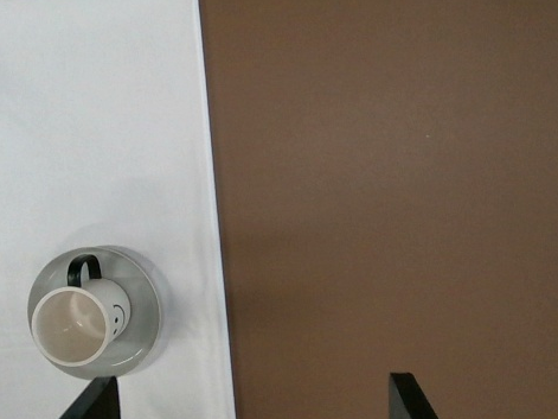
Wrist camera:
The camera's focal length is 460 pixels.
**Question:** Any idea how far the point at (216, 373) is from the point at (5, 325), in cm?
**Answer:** 30.9

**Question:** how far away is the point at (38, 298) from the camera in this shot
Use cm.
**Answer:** 63.0

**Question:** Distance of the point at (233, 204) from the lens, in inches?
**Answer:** 24.2

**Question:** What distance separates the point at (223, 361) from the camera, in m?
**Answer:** 0.627

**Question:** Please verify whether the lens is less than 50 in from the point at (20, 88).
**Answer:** yes

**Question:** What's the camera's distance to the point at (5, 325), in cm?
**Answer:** 64.9

